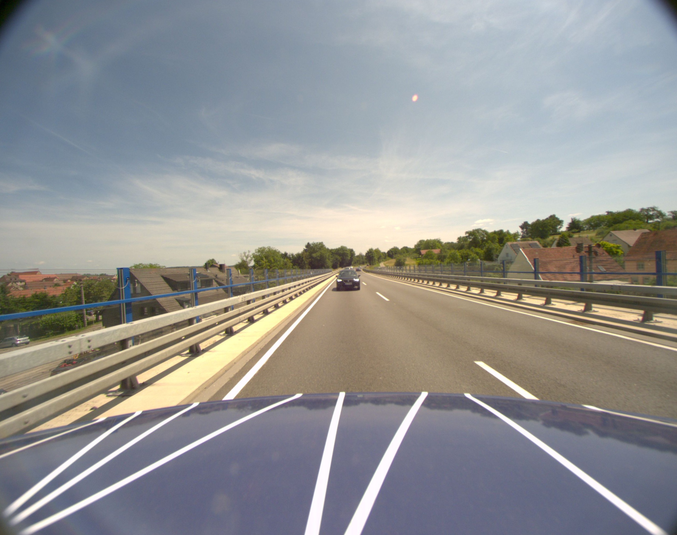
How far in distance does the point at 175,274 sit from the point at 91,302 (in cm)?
3228

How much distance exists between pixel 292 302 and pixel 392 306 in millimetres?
4863

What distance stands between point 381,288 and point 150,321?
29305mm

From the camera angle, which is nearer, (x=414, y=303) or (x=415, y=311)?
(x=415, y=311)

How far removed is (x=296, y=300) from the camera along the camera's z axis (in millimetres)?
12716

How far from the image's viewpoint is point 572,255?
136ft

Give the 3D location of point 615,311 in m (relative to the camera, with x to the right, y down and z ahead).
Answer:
(6.75, 1.07, 5.80)

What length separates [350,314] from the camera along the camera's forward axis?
887cm

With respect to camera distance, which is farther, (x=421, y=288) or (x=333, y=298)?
(x=421, y=288)

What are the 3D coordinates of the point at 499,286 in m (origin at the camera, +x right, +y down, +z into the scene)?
(7.20, 0.86, 10.71)

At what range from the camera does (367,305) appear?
36.8ft

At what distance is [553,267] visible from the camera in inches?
1575

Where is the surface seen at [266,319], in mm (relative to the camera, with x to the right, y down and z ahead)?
(-2364, 1709, 8077)

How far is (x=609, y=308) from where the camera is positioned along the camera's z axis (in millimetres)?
5906

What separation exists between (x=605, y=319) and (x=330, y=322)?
24.5ft

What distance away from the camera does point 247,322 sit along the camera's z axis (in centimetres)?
608

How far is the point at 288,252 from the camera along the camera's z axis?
261 feet

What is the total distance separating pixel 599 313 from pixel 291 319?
9376 millimetres

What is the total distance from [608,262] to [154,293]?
69.2 m

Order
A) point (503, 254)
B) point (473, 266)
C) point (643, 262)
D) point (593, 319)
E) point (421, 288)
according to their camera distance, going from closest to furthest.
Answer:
point (593, 319)
point (421, 288)
point (643, 262)
point (473, 266)
point (503, 254)

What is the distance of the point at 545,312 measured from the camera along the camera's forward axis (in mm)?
7588

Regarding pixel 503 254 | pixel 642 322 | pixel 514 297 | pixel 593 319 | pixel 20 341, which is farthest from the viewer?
pixel 503 254
